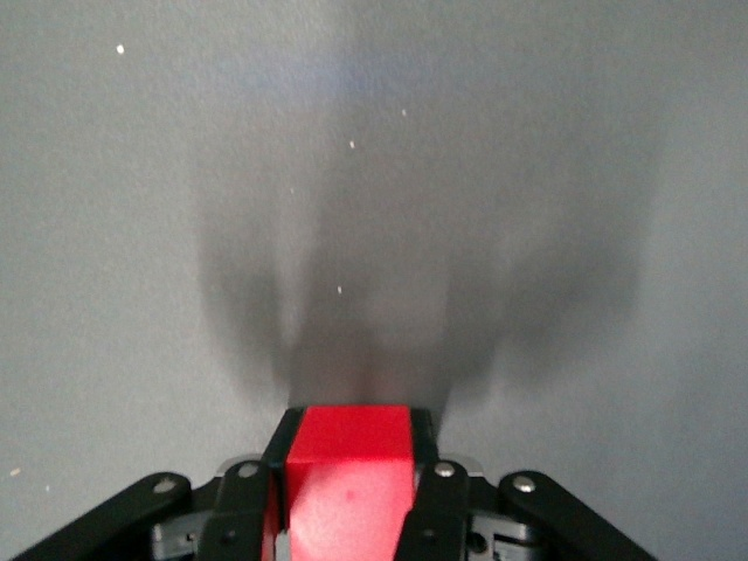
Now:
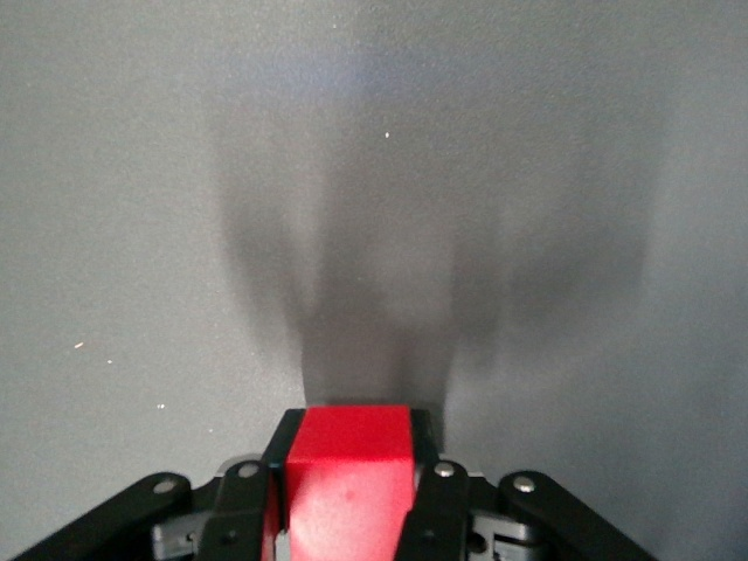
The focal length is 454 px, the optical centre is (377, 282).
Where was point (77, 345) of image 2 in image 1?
[14, 473]
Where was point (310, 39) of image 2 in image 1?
[268, 200]
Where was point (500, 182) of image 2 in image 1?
[448, 337]
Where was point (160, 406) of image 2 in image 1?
hidden
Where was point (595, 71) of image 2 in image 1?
[538, 243]
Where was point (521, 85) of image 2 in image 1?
[470, 252]
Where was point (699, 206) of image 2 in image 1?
[633, 364]
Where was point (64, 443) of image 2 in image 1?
out of view
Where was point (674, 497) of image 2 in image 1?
out of view
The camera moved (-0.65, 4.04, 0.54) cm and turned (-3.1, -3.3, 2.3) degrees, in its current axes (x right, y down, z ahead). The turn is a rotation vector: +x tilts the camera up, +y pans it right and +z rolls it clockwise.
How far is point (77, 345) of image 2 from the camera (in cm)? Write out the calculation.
Match in image 1: (14, 473)
Lens distortion: small
Corrected for the turn = (14, 473) rotated by (3.1, 3.3, -2.3) degrees = (69, 450)
Disparity in y = 450 - 345 = 105 px
Pixels from centre = 450 - 282 = 168 px
Depth = (focal length · move down - pixels from centre · move ahead) / disparity = (454 · 4.04 - 168 · 0.54) / 105 = (1834.16 - 90.72) / 105 = 1743.44 / 105 = 16.6 cm
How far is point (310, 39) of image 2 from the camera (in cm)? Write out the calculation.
Match in image 1: (268, 200)
Lens distortion: small
Corrected for the turn = (268, 200) rotated by (3.1, 3.3, -2.3) degrees = (291, 179)
Disparity in y = 179 - 39 = 140 px
Pixels from centre = 179 - 282 = -103 px
Depth = (focal length · move down - pixels from centre · move ahead) / disparity = (454 · 4.04 - (-103) · 0.54) / 140 = (1834.16 - (-55.62)) / 140 = 1889.78 / 140 = 13.5 cm
